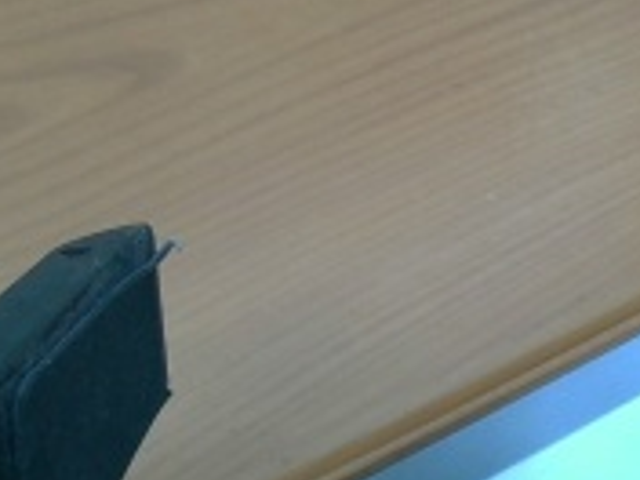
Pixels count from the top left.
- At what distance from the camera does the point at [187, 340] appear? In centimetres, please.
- about 16.4 centimetres
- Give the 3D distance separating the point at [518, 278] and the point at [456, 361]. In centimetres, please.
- about 2.5 centimetres
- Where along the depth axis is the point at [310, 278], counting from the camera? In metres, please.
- about 0.171 metres
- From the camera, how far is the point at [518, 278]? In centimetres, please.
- about 16.8 centimetres
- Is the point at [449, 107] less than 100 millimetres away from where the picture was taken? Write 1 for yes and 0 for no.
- 0
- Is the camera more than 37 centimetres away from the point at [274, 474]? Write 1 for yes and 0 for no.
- 0
